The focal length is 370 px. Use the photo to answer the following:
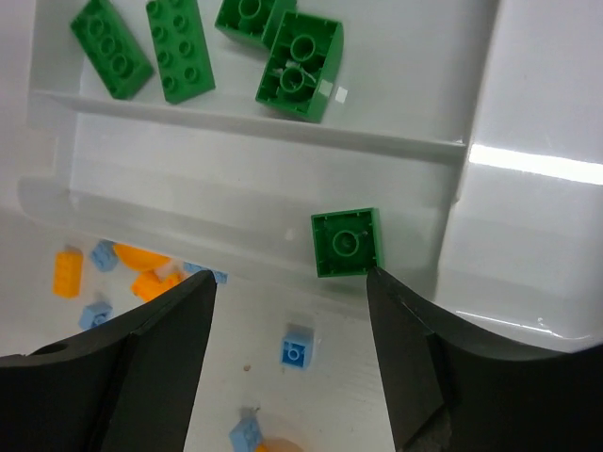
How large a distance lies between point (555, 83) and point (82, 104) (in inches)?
10.66

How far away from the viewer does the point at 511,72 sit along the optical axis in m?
0.18

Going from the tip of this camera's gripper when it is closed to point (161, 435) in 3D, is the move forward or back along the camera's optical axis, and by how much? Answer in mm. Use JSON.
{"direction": "back", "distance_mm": 55}

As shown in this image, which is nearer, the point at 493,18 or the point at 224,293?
the point at 493,18

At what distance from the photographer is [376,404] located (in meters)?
0.21

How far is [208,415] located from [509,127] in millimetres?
246

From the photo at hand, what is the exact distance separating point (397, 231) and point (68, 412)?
0.17 metres

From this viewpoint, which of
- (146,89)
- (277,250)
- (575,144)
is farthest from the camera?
(146,89)

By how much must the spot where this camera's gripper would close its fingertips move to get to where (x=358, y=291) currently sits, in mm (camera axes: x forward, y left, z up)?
(58, -36, -16)

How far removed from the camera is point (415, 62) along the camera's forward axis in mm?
188

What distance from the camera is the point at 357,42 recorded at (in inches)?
7.75

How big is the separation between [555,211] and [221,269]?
182mm

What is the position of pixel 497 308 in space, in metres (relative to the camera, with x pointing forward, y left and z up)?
(0.184, -0.097, -0.040)

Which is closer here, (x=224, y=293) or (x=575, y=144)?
(x=575, y=144)

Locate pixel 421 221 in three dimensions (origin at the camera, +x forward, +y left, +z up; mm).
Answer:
(191, -61, 4)

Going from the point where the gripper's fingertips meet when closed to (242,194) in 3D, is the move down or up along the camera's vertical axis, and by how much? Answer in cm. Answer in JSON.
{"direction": "up", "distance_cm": 4.0}

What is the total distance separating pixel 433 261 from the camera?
19.0 centimetres

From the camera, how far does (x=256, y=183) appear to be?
0.724 feet

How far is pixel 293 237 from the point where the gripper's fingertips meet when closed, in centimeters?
6.7

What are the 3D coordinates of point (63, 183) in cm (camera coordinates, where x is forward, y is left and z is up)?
(26.4, 17.1, 3.3)

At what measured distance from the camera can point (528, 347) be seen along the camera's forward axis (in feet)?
0.24

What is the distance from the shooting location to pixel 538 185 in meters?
0.17

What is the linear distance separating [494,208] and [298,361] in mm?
134

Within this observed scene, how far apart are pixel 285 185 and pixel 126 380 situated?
15.2 cm

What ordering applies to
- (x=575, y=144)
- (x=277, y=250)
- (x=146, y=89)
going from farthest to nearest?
(x=146, y=89), (x=277, y=250), (x=575, y=144)

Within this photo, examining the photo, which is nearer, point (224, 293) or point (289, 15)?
point (289, 15)

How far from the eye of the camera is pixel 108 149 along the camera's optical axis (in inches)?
10.06
